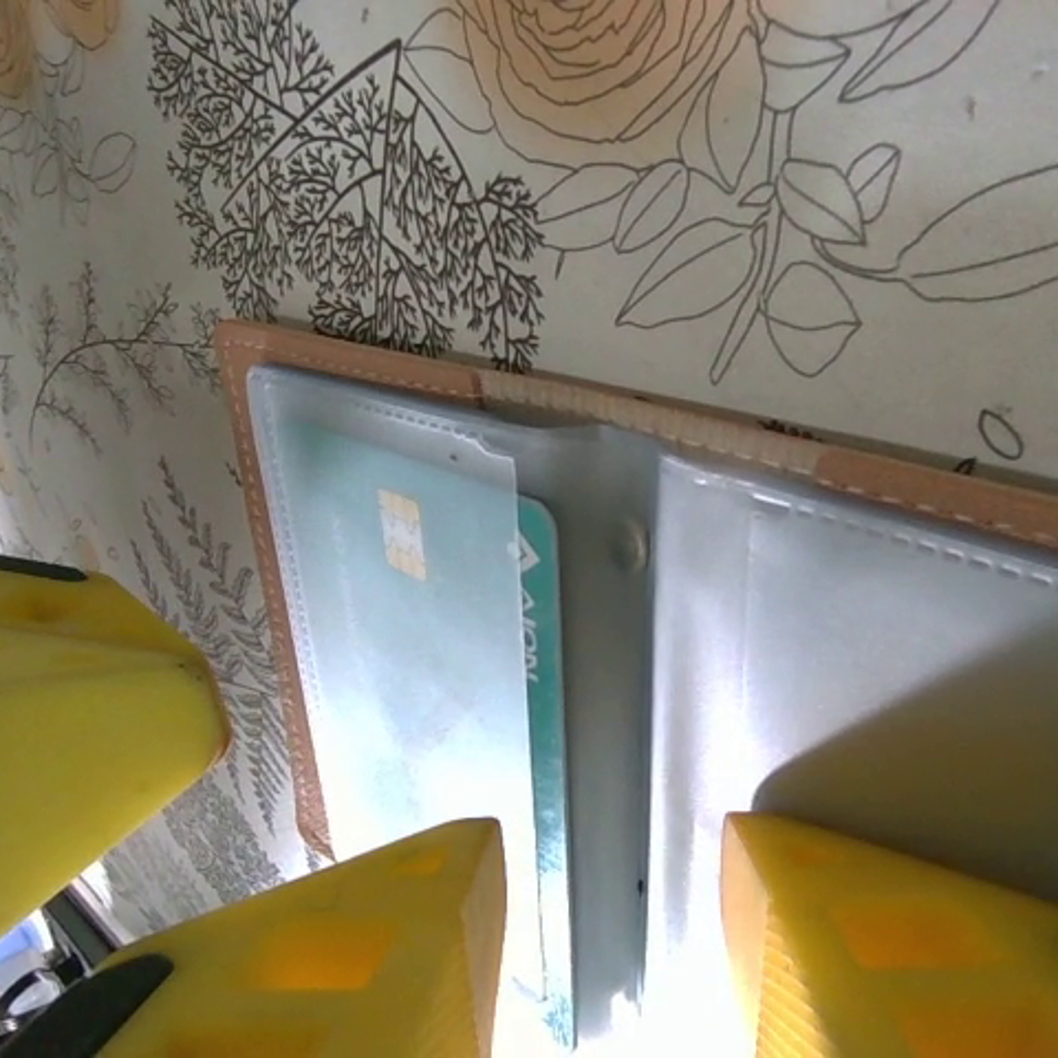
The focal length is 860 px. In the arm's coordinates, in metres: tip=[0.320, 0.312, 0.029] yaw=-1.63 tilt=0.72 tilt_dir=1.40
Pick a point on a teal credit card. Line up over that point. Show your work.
Teal credit card: pixel (536, 523)
Where the gripper would land: (676, 803)
Offset right in the image ≈ -0.014 m
Offset up in the image ≈ 0.033 m
Image right, in the arm's axes = (cos(yaw), sin(yaw)) = (cos(-1.63), sin(-1.63)) = (-0.059, -0.998)
Image up, in the arm's axes = (-sin(yaw), cos(yaw)) = (0.998, -0.059)
Move = offset right × image right + offset up × image up = -0.014 × (-0.059, -0.998) + 0.033 × (0.998, -0.059) = (0.034, 0.012) m
Goal = tip + move = (0.320, 0.312) + (0.034, 0.012) = (0.354, 0.324) m
Length of the move = √(0.034² + 0.012²) = 0.036 m
Lined up to begin with (within 0.02 m)? 0.036 ≥ 0.02, so no
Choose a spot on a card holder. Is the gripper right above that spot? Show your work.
Card holder: pixel (1041, 717)
Where the gripper would land: (676, 803)
Offset right in the image ≈ 0.036 m
Offset up in the image ≈ 0.027 m
Image right, in the arm's axes = (cos(yaw), sin(yaw)) = (cos(-1.63), sin(-1.63)) = (-0.059, -0.998)
Image up, in the arm's axes = (-sin(yaw), cos(yaw)) = (0.998, -0.059)
Move = offset right × image right + offset up × image up = 0.036 × (-0.059, -0.998) + 0.027 × (0.998, -0.059) = (0.025, -0.038) m
Goal = tip + move = (0.320, 0.312) + (0.025, -0.038) = (0.345, 0.274) m
Length of the move = √(0.025² + (-0.038)²) = 0.045 m
Lined up (within 0.02 m)? 0.045 ≥ 0.02, so no
